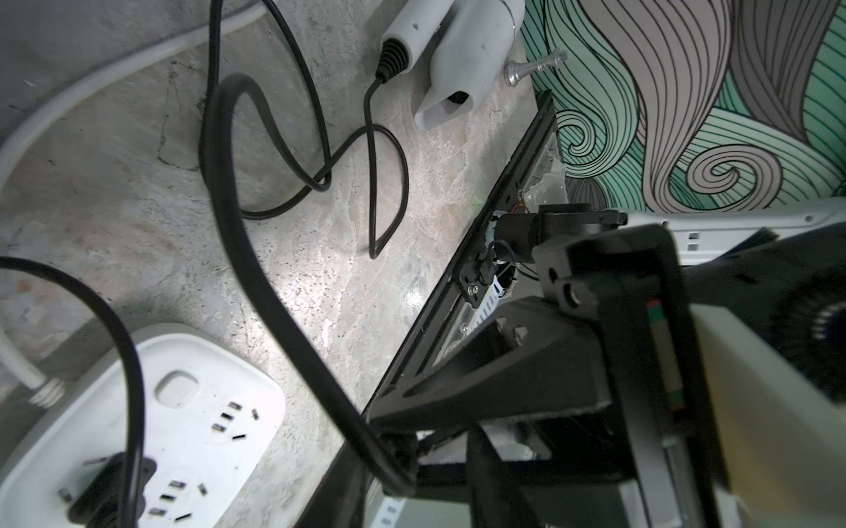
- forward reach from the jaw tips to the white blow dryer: 247 mm
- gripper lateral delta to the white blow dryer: 45 mm to the right
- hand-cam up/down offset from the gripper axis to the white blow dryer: 125 mm up
